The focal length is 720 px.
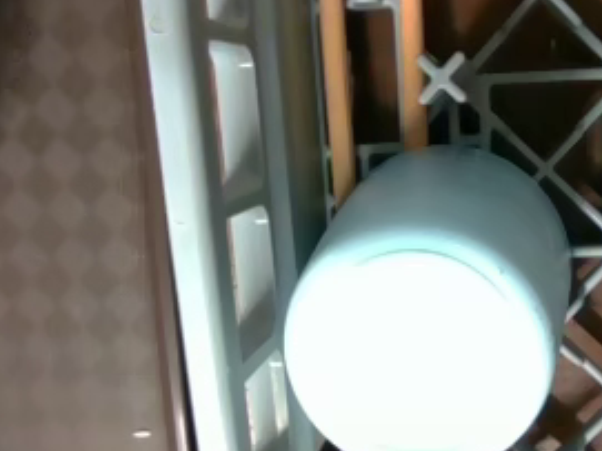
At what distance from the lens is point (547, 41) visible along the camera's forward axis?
22.0 cm

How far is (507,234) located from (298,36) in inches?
3.91

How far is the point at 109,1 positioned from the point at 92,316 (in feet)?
0.37

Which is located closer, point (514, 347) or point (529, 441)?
point (514, 347)

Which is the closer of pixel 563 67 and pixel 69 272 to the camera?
pixel 563 67

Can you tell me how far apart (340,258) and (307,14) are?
0.347ft

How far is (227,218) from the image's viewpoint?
0.17m

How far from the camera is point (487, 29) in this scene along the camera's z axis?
0.23 meters

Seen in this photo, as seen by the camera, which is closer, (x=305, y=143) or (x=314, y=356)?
(x=314, y=356)

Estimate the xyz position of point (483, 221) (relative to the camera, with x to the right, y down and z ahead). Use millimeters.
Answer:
(39, -1, 149)

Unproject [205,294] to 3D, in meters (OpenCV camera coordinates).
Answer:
(-0.020, 0.015, 0.164)

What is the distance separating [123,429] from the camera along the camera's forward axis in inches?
11.38

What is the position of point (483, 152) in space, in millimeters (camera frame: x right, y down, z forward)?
(56, -23, 216)

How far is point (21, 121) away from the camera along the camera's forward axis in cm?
27.8

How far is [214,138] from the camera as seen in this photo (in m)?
0.16

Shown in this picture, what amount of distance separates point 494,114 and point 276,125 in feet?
0.23

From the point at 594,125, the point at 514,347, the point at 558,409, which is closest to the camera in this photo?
the point at 514,347

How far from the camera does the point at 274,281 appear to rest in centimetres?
19.5

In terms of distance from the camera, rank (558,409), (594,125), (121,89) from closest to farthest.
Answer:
(594,125) → (558,409) → (121,89)

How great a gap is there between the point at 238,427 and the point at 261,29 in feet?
0.33

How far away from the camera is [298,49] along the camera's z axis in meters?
0.22

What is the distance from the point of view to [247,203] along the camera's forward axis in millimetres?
184

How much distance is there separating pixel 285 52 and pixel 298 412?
102mm
